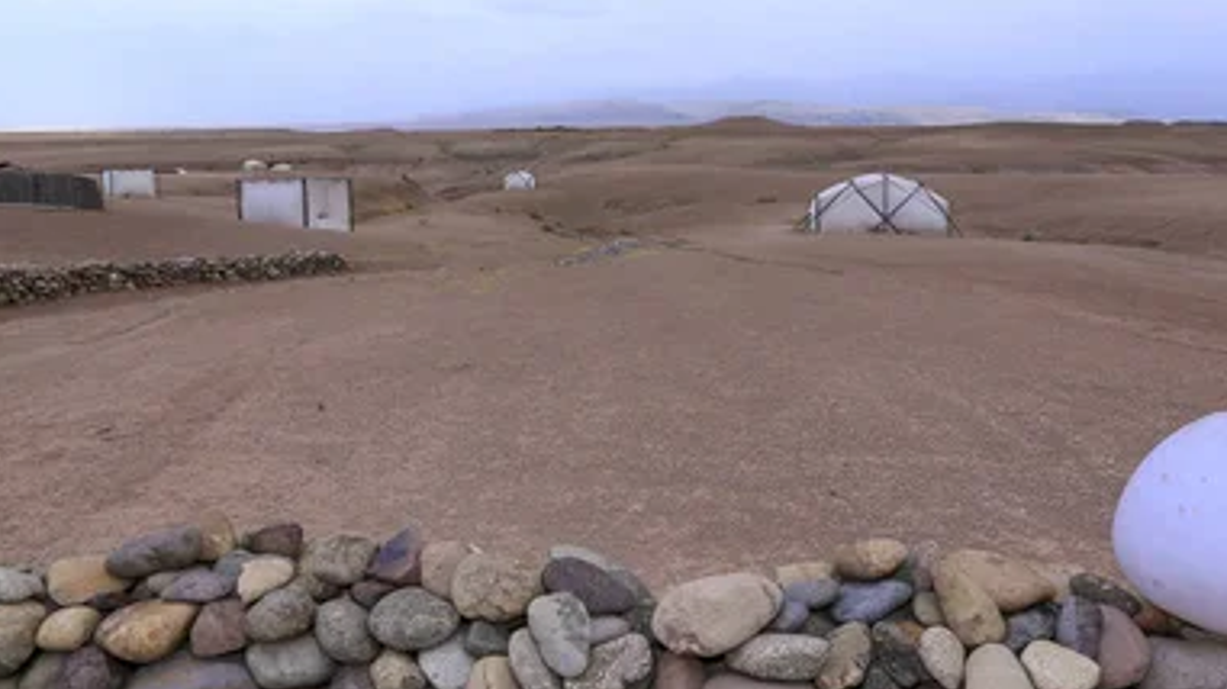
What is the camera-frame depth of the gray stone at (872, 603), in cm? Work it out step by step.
Opposite edges: (832, 606), (912, 597)
True size across the view ≈ 28.0 cm
Size in pixels = √((912 − 832)² + (606 − 597)²) = 81 px
Focal length ≈ 960 px
Distance from the camera = focal length × true size ÷ size in pixels = 960 × 28.0 ÷ 81 = 331.9 cm
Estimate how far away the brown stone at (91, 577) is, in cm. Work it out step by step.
Opposite edges: (45, 586), (125, 582)
True size across the view ≈ 29.1 cm
Size in pixels = √((125 − 45)² + (586 − 582)²) = 80 px
Distance from the camera = focal length × true size ÷ size in pixels = 960 × 29.1 ÷ 80 = 349.2 cm
